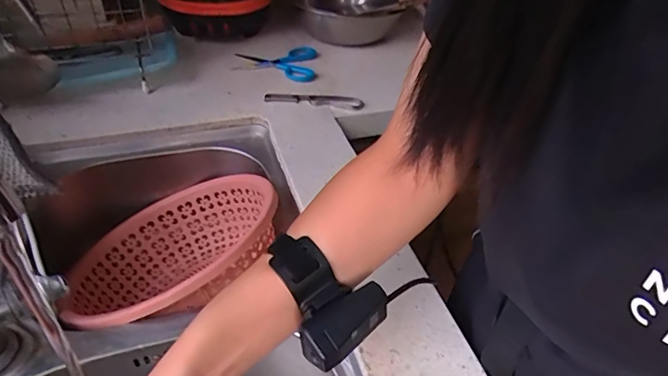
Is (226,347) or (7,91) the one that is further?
(7,91)

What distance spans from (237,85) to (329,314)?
1.877ft

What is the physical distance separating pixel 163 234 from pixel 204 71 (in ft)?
0.984

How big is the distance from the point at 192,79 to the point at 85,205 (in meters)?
0.281

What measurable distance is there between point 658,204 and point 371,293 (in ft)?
0.666

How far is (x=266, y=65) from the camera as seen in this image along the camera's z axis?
2.848 ft

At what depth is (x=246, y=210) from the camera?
0.732 meters

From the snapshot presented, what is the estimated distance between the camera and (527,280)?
295mm

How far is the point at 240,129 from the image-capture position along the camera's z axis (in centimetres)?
75.1

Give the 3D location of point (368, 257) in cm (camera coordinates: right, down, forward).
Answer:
(2.7, 5.4, 36.5)

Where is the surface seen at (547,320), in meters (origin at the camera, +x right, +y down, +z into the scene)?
(0.139, 0.086, 0.303)

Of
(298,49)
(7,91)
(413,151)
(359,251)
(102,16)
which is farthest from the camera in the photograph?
(298,49)

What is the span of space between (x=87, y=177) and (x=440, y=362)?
0.547 metres

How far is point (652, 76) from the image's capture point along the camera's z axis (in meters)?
0.178

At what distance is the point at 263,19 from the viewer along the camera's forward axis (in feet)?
3.201

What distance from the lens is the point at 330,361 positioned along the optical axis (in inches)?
12.48

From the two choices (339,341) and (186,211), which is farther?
(186,211)

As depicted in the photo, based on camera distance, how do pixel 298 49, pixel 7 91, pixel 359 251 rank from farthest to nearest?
pixel 298 49
pixel 7 91
pixel 359 251

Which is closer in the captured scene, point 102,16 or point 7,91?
point 7,91

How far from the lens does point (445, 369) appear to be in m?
0.437

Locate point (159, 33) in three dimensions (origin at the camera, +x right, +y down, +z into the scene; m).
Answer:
(-0.292, -0.259, 0.780)

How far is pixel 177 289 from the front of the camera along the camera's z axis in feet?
1.615
